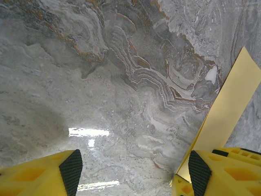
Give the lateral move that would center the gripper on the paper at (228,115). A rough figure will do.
Right by 13 cm.
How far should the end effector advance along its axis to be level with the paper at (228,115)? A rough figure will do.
13 cm.
